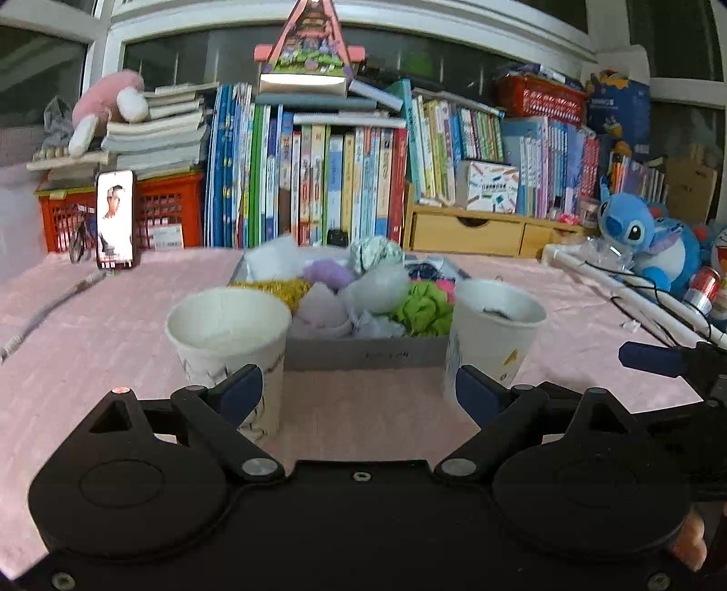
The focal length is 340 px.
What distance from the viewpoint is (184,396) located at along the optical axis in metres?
0.085

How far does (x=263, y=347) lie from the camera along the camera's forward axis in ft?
0.537

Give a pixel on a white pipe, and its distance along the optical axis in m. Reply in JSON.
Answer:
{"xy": [634, 296], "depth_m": 0.402}

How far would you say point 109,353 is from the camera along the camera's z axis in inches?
10.16

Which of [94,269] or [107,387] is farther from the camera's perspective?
[94,269]

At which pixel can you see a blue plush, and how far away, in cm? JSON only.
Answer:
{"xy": [645, 241], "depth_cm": 50.0}

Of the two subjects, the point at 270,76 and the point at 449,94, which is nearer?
the point at 270,76

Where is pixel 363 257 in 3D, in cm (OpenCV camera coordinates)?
(0.2, -3.2, 37.0)

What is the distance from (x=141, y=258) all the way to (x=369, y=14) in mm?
695

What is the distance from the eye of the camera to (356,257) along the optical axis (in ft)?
1.240

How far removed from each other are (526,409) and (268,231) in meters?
0.575

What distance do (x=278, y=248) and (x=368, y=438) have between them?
25.1 centimetres

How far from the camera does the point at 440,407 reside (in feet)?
0.818

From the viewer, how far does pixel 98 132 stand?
0.411m

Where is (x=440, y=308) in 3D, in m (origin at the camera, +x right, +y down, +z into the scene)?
(0.077, 0.021, 0.323)

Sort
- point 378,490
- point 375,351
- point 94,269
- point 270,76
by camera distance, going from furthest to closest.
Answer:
point 270,76 → point 94,269 → point 375,351 → point 378,490

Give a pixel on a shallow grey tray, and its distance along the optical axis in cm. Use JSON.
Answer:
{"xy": [364, 353], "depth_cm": 27.8}

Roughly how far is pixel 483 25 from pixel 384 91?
36.3 cm

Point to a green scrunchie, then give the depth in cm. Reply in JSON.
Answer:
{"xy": [423, 309], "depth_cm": 32.0}

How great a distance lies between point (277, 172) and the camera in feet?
1.832

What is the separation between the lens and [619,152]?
587 millimetres

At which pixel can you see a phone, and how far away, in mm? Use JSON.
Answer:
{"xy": [116, 221], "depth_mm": 435}
